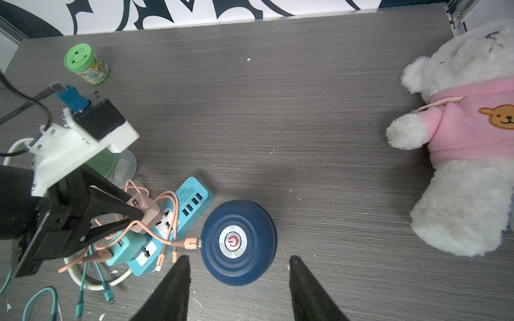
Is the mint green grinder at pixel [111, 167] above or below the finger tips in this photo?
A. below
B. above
B. above
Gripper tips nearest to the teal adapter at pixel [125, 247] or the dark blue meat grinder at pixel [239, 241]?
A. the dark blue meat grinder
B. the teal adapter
A. the dark blue meat grinder
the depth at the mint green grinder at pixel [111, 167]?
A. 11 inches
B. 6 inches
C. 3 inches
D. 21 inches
A. 11 inches
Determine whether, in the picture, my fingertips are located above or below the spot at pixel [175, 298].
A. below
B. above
B. above
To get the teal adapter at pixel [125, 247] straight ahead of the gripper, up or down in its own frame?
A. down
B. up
A. down
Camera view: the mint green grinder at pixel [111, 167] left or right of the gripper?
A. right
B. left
B. left
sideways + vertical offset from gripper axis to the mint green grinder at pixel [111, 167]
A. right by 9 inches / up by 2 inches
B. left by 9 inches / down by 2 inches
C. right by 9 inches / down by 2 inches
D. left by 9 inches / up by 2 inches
B. left by 9 inches / down by 2 inches
